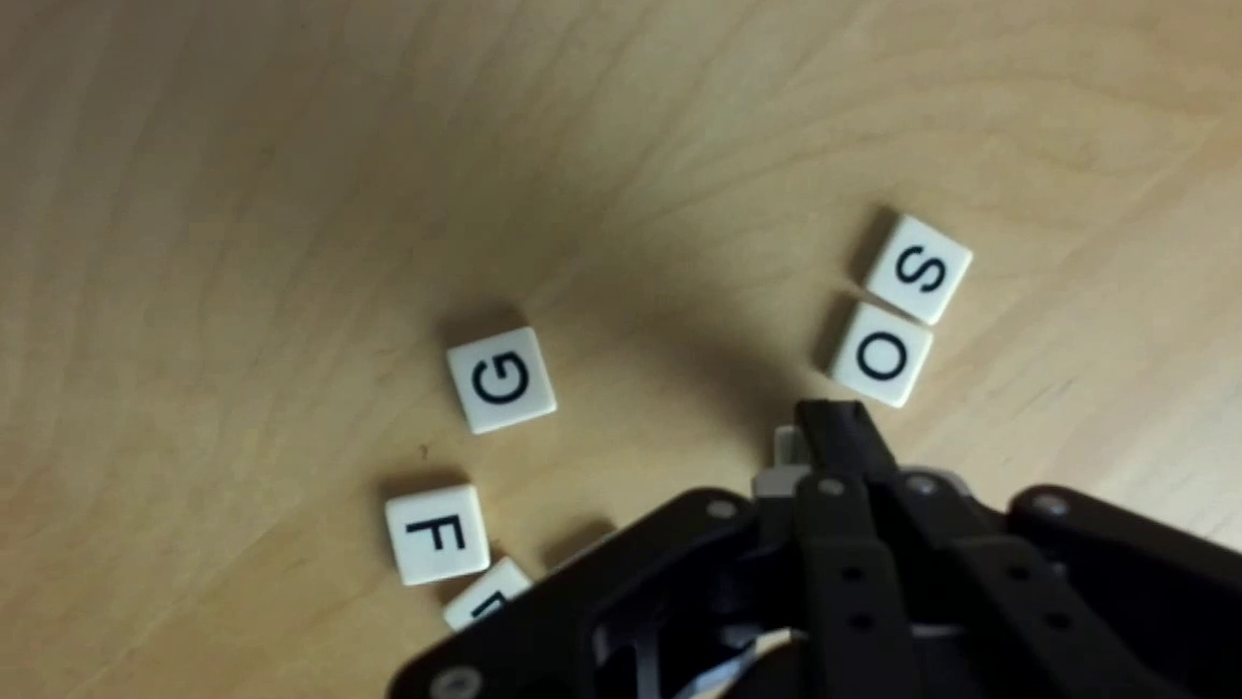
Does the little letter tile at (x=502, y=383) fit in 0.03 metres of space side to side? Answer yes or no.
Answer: yes
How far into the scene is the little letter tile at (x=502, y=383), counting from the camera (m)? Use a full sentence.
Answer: Relative to the camera, the little letter tile at (x=502, y=383) sits at a depth of 0.164 metres.
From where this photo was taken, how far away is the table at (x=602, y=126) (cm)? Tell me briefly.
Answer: The table at (x=602, y=126) is at a depth of 16.5 centimetres.
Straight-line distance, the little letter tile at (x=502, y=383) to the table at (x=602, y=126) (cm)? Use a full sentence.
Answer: The table at (x=602, y=126) lies at a distance from the little letter tile at (x=502, y=383) of about 5.8 centimetres.
